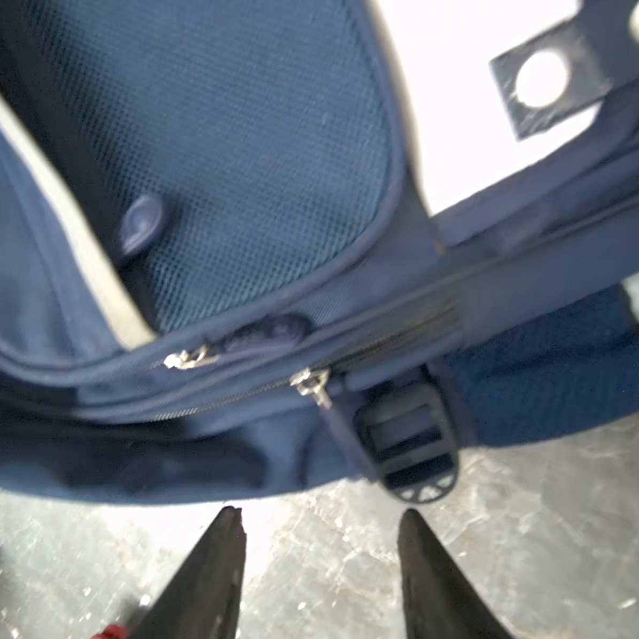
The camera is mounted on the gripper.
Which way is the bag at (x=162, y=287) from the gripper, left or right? left
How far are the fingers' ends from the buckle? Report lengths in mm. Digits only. 47
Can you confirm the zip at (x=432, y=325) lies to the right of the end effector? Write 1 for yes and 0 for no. 1
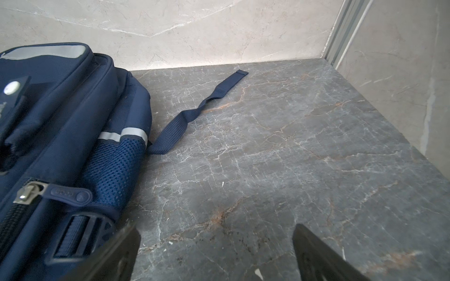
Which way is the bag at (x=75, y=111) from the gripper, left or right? left
